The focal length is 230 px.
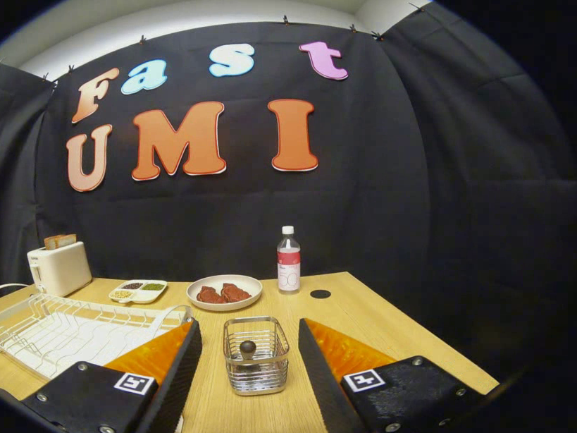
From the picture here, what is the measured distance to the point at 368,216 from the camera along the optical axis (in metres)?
0.750

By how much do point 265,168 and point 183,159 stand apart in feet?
0.894

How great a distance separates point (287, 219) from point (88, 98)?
43.85 inches

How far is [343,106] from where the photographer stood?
72.9 centimetres

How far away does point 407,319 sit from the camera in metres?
0.382

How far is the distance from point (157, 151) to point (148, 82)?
15.43 inches

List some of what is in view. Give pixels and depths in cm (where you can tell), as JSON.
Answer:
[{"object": "plate", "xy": [224, 293], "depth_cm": 53.3}, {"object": "wooden counter", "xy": [242, 424]}, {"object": "white dish rack", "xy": [58, 325]}, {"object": "dark round spoon handle", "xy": [248, 349]}]

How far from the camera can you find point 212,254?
0.704 metres

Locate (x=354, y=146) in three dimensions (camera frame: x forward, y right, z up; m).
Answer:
(0.739, 0.232, 0.273)

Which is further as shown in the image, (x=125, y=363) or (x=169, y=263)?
(x=169, y=263)

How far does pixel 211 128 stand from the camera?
68.1 centimetres

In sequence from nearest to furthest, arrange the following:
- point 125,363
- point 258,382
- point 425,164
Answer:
1. point 125,363
2. point 258,382
3. point 425,164

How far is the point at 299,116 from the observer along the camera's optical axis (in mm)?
713

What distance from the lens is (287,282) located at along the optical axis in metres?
0.563

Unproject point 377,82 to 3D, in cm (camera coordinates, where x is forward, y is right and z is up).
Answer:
(73.3, 39.2, 62.0)

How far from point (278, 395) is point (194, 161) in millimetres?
729

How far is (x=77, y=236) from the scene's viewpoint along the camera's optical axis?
644 millimetres

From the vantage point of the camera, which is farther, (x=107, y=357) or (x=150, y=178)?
(x=150, y=178)
